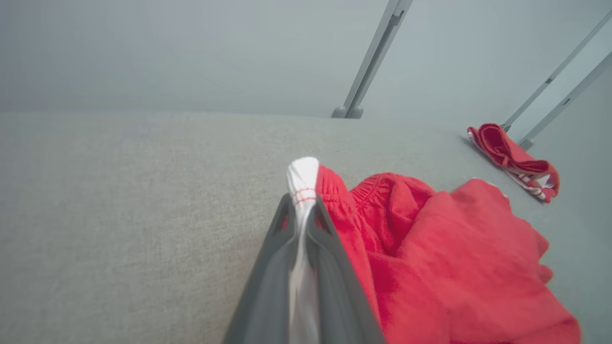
What is the depth value of the point at (88, 319)? Answer: 10.7 centimetres
What is the depth value of the point at (197, 240)? Answer: 15.0 centimetres
What is the depth value of the point at (226, 86)? Answer: 52.0 centimetres
What is the depth value of the point at (67, 192)? Answer: 14.9 centimetres
What is the depth value of the point at (178, 56)? Answer: 44.3 centimetres
What is the depth value of the point at (536, 105)? Answer: 103.5 centimetres
What is the depth value of the point at (464, 34)? Answer: 65.6 centimetres
If you measured straight from the point at (464, 34) to the point at (197, 240) with a ruler, what would you get? Answer: 86.9 centimetres
